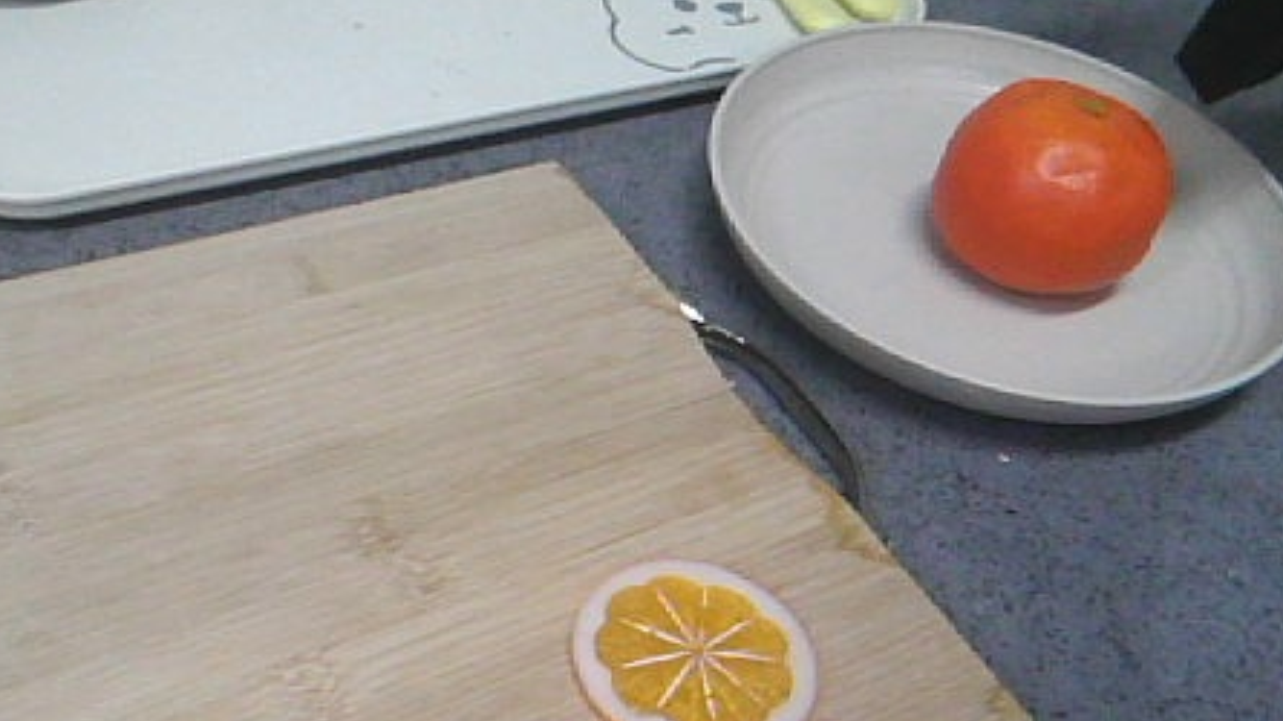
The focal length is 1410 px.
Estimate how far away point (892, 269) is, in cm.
46.8
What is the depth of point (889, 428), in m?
0.42
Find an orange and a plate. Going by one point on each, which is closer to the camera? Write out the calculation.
Orange: at (1056, 174), depth ≈ 42.9 cm
Plate: at (831, 131), depth ≈ 50.8 cm
Compare the depths: 42.9 < 50.8
Closer: orange
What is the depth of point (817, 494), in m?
0.37
